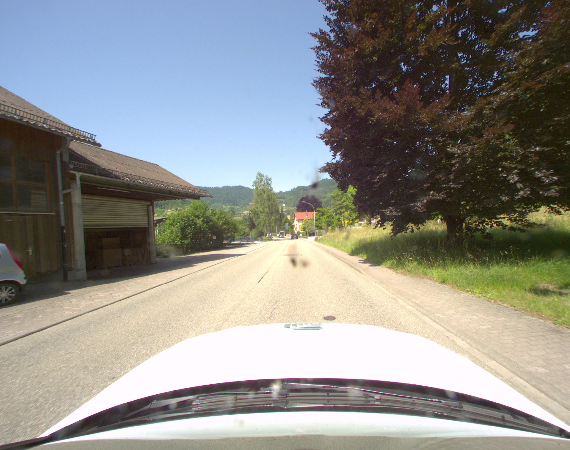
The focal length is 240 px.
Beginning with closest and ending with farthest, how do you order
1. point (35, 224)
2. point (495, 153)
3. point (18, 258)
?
1. point (495, 153)
2. point (18, 258)
3. point (35, 224)

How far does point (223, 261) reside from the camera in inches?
612

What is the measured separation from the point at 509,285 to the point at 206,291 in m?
7.36

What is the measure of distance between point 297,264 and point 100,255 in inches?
561

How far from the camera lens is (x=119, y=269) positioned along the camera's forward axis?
55.4 feet

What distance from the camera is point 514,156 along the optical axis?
5.38 meters

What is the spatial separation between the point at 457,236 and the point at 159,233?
26.4 m

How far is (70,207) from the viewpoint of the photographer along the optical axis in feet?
32.0

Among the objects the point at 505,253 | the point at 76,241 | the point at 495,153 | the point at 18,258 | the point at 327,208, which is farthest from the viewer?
the point at 327,208

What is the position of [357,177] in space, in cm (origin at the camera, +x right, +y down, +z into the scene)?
(265, -168, 856)

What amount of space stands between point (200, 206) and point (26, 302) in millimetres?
24337

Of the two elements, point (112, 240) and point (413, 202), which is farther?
point (112, 240)

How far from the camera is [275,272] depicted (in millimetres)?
9341

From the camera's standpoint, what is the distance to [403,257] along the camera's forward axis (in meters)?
8.23

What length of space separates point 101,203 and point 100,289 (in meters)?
10.2

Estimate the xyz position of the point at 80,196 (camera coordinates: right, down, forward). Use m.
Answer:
(-8.25, -1.15, 10.37)

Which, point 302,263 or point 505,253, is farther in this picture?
point 302,263

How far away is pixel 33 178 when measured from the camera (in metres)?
9.67

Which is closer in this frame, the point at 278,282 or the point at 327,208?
the point at 278,282

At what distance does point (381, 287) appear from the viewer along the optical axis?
6.40 metres

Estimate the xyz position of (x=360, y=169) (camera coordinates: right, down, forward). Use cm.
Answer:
(249, -176, 768)

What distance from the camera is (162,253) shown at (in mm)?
24269

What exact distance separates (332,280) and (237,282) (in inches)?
121
